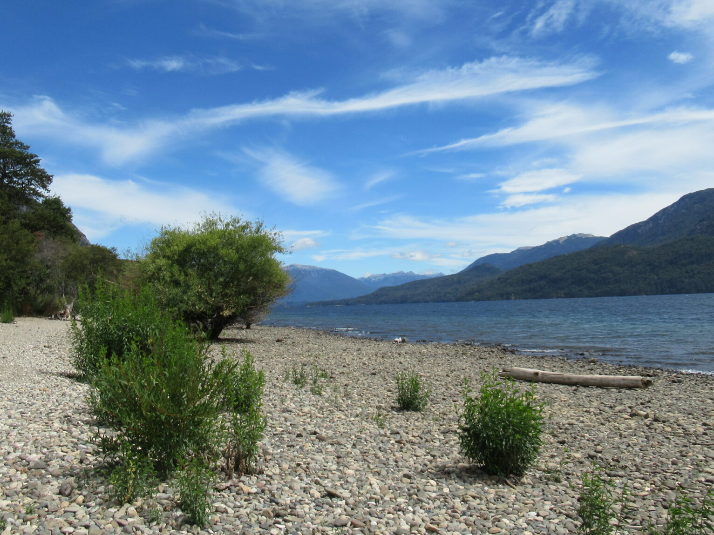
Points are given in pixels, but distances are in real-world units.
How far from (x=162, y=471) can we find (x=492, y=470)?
474cm

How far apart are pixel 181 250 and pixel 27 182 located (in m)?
32.2

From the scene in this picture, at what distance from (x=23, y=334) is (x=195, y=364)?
20.8m

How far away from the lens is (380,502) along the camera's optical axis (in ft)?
20.9

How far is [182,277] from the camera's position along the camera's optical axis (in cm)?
2513

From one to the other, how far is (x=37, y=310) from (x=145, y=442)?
129ft

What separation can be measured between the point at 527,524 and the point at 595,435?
18.7 feet

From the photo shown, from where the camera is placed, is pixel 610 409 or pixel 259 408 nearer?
pixel 259 408

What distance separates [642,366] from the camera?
24265mm

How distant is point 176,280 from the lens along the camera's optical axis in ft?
83.7

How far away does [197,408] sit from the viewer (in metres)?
6.12

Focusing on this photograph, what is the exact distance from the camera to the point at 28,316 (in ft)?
122

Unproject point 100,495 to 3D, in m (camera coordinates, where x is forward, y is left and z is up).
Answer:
(5.54, 2.84, -2.53)

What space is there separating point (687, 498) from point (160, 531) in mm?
6037

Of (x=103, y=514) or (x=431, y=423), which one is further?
(x=431, y=423)

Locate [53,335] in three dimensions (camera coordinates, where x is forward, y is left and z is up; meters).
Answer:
(22.97, 13.90, -3.11)

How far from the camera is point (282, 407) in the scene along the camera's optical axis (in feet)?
36.2

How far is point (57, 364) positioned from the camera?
1426cm

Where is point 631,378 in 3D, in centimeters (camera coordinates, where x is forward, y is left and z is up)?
(1765, -989, -400)

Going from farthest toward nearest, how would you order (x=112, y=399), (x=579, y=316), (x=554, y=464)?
(x=579, y=316) → (x=554, y=464) → (x=112, y=399)

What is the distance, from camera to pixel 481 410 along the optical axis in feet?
25.1

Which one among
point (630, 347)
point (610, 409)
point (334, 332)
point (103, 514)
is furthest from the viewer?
point (334, 332)

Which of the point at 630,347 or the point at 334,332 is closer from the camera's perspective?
the point at 630,347
